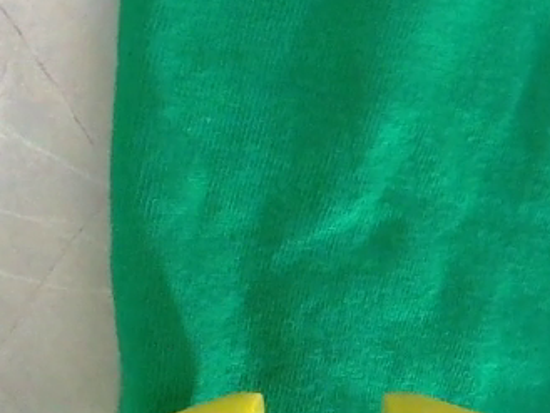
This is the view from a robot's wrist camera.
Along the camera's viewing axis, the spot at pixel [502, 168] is 11.2 cm out.
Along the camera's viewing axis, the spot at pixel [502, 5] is 10.6 cm out.
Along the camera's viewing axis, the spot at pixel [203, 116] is 9.6 cm out.
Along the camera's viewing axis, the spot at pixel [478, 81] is 10.8 cm out.
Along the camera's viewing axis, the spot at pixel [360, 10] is 9.8 cm out.
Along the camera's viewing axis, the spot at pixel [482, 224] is 11.4 cm out.
